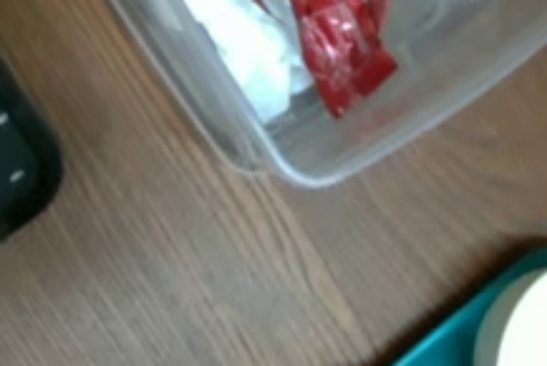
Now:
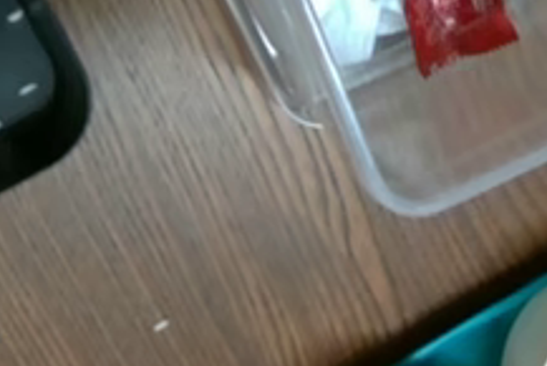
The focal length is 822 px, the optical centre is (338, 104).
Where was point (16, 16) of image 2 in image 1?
[2, 119]
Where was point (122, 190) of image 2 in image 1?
[104, 254]
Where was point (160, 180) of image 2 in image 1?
[135, 242]
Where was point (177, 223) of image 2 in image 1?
[155, 278]
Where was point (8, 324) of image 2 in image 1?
out of view
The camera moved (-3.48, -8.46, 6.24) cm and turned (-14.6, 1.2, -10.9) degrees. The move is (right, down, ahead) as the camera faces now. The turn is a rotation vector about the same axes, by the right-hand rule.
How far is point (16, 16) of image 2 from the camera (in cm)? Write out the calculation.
Match in image 1: (2, 119)
Lens distortion: small
Corrected for the turn = (2, 119) rotated by (14.6, -1.2, 10.9) degrees = (-8, -164)
Disparity in y = -164 - 16 = -180 px
Pixels from centre = -164 - 104 = -268 px
Depth = (focal length * move down - pixels from centre * move ahead) / disparity = (822 * (-8.46) - (-268) * 6.24) / (-180) = (-6954.12 - (-1672.32)) / (-180) = -5281.8 / (-180) = 29.3 cm
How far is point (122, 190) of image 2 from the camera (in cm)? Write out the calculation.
Match in image 1: (104, 254)
Lens distortion: small
Corrected for the turn = (104, 254) rotated by (14.6, -1.2, 10.9) degrees = (83, -4)
Disparity in y = -4 - 190 = -194 px
Pixels from centre = -4 - 104 = -108 px
Depth = (focal length * move down - pixels from centre * move ahead) / disparity = (822 * (-8.46) - (-108) * 6.24) / (-194) = (-6954.12 - (-673.92)) / (-194) = -6280.2 / (-194) = 32.4 cm
